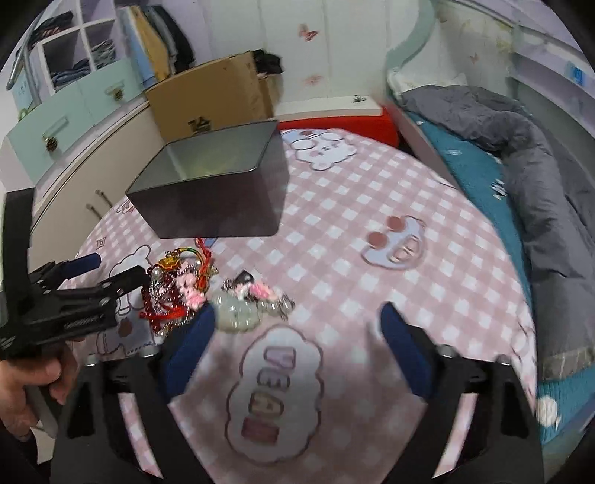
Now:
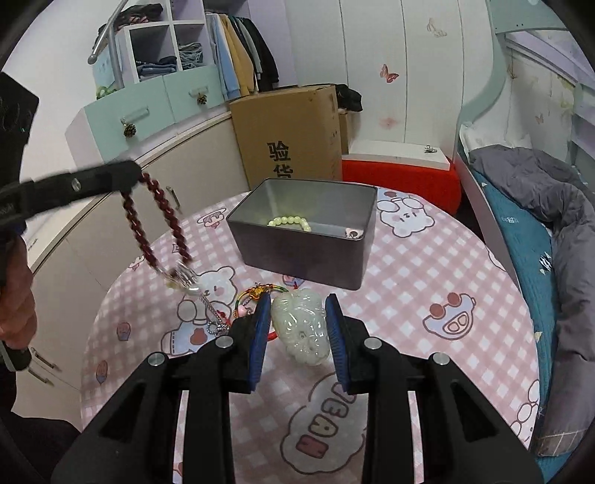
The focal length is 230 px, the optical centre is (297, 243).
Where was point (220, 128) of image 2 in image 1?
[140, 119]
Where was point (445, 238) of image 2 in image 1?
[373, 163]
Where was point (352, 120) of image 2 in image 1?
[274, 83]
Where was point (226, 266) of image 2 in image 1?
[142, 245]
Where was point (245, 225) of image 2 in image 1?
[142, 192]
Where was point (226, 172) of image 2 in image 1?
hidden
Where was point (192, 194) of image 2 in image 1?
[122, 192]
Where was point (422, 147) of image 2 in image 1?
[350, 98]
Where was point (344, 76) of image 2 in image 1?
[262, 43]
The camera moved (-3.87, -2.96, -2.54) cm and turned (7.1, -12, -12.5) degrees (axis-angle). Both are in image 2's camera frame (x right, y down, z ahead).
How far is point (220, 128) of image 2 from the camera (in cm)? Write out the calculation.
Match in image 1: (140, 119)
Lens distortion: too large to triangulate
Depth ≈ 91.8 cm
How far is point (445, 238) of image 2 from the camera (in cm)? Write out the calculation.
Match in image 1: (373, 163)
Lens distortion: too large to triangulate
Depth ≈ 24.8 cm
